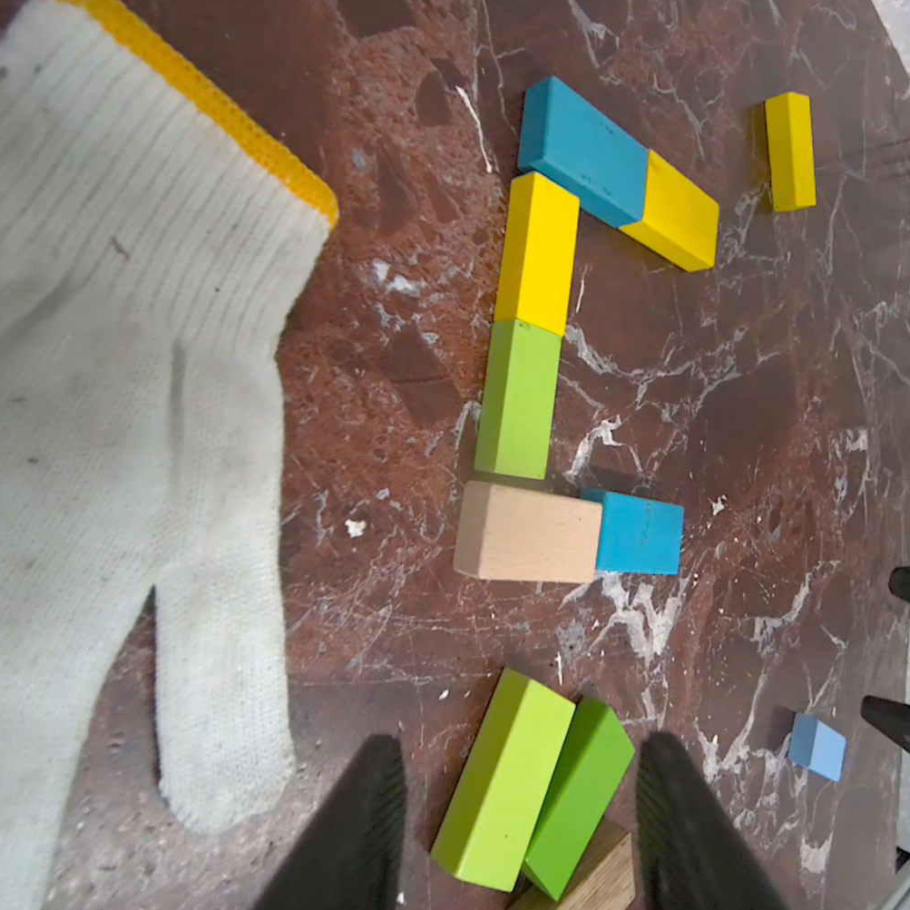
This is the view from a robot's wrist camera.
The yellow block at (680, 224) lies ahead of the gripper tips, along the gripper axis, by 22 centimetres.
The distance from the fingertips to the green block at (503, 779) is 13 centimetres.
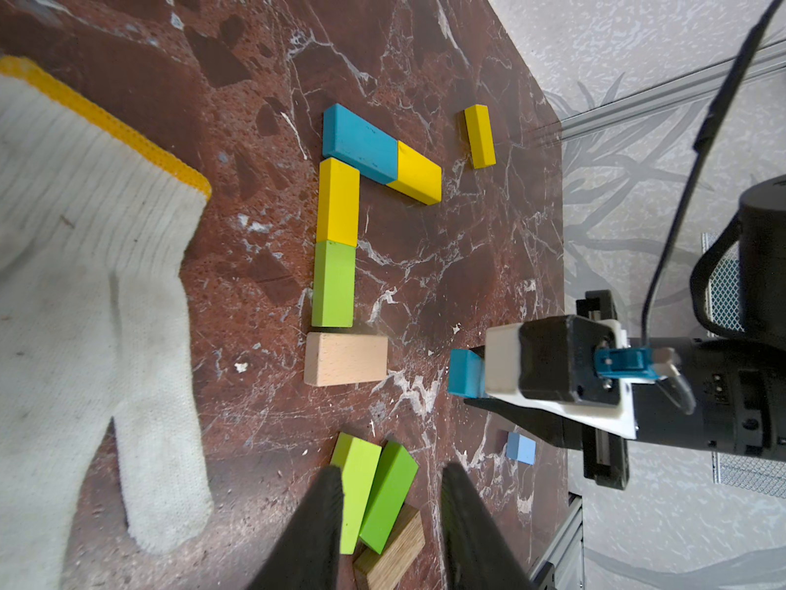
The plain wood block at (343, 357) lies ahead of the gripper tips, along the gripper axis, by 10 centimetres.
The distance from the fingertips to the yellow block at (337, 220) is 15 centimetres.
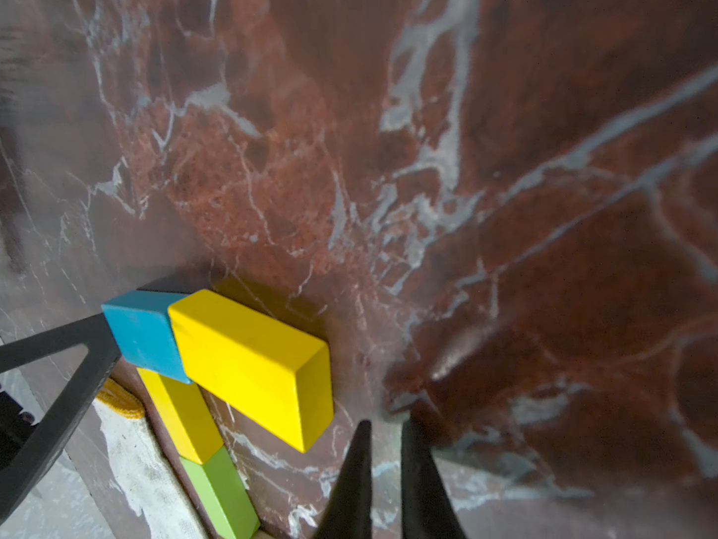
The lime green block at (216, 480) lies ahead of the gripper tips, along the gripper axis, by 4 centimetres.
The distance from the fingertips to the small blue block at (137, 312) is 11 centimetres.
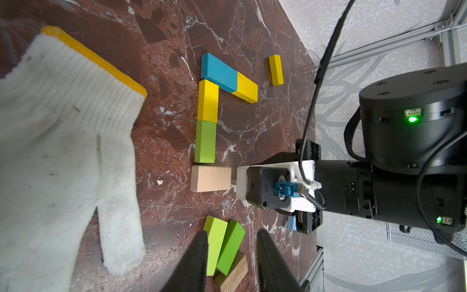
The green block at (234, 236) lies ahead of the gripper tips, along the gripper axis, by 9 centimetres.
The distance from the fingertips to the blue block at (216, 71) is 19 centimetres.
